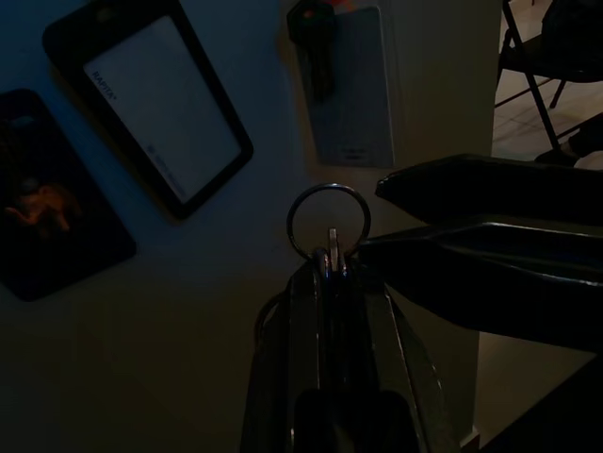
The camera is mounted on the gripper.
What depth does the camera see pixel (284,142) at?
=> Depth: 24.5 cm.
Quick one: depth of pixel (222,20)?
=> 19.6 cm from the camera.
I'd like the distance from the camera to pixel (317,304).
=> 8.3 cm.
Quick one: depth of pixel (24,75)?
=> Approximately 16.8 cm.
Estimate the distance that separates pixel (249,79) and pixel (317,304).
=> Roughly 17.0 cm in a straight line.
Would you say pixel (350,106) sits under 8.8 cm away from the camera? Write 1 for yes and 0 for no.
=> 0
